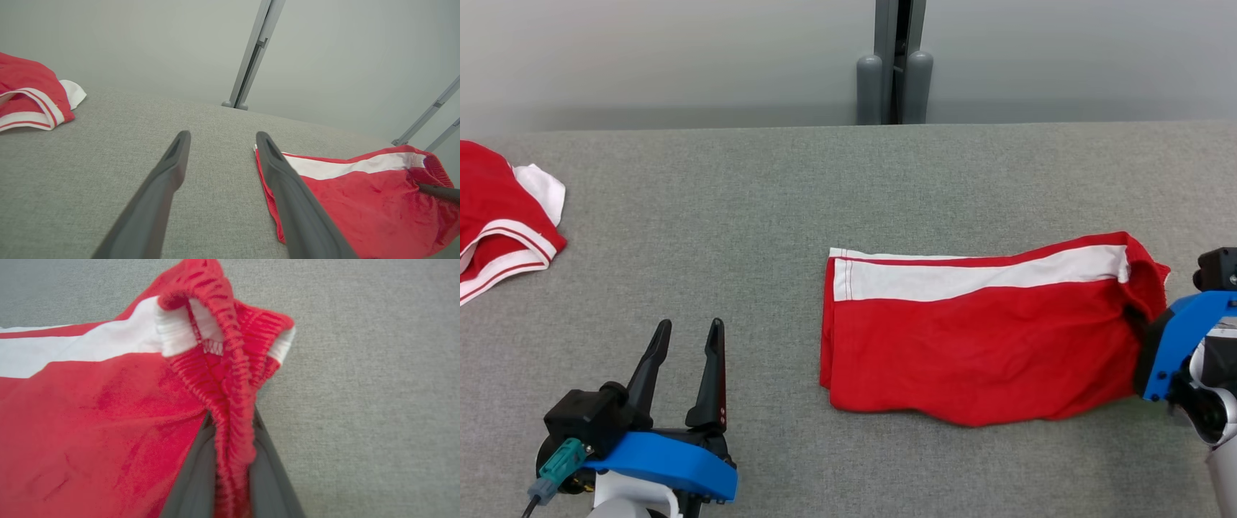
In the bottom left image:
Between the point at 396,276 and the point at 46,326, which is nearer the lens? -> The point at 396,276.
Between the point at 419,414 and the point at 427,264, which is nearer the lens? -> The point at 419,414.
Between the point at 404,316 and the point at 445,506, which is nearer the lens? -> The point at 445,506.
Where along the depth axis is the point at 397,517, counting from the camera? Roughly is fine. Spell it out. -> Ten centimetres.
